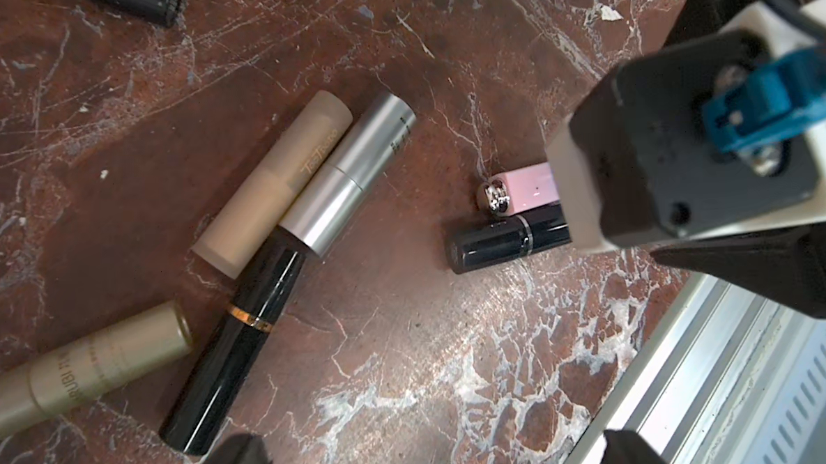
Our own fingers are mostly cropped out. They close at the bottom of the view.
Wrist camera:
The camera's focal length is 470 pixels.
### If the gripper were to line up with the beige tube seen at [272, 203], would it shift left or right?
Left.

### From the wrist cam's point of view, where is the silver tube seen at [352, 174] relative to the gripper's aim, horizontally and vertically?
Left 3.4 centimeters; up 0.3 centimeters.

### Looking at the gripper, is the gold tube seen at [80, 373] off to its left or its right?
Left.

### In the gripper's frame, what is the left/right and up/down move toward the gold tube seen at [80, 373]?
Left 12.2 centimeters; down 3.8 centimeters.

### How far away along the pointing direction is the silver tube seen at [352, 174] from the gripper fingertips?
Around 12.2 centimeters.

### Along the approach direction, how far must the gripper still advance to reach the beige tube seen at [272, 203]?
Around 10.8 centimeters.

